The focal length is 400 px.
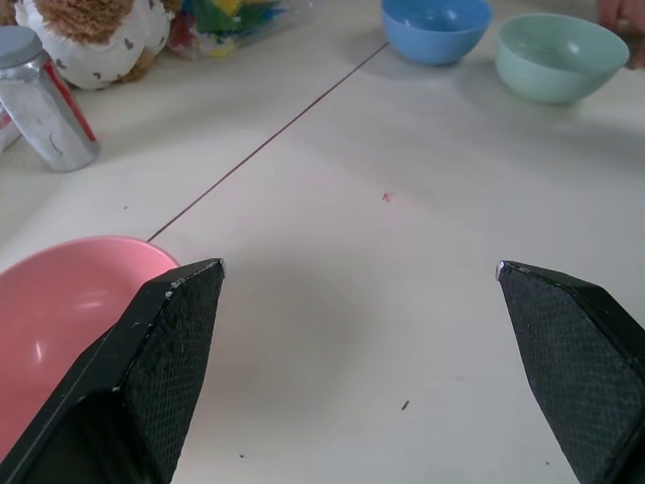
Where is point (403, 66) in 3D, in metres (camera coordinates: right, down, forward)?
(0.093, -0.203, 0.453)

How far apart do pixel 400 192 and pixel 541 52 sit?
27.3cm

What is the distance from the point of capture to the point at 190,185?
328 mm

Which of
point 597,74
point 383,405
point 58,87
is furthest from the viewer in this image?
point 597,74

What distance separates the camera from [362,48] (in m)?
0.475

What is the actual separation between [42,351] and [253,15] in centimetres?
42.1

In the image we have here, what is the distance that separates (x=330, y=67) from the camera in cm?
44.9

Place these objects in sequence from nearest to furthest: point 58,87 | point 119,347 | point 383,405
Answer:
point 119,347
point 383,405
point 58,87

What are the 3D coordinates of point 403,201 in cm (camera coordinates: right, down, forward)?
(6.5, -3.4, 31.9)

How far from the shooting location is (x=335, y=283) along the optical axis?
27.0 centimetres

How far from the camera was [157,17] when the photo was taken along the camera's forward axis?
0.397 m

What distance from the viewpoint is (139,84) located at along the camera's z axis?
417 millimetres

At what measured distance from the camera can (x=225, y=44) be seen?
0.454 metres

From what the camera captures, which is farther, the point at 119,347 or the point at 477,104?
the point at 477,104

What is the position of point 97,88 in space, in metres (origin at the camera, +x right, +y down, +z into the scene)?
(-0.231, -0.159, 0.404)

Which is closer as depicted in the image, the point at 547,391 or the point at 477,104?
the point at 547,391

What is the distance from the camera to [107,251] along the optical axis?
0.231 meters

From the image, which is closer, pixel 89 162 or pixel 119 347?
pixel 119 347

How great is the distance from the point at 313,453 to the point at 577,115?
1.322ft

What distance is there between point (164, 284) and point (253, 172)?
27.2 cm

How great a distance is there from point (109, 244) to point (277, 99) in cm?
24.5

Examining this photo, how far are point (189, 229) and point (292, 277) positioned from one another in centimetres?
9.0

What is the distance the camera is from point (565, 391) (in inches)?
2.92
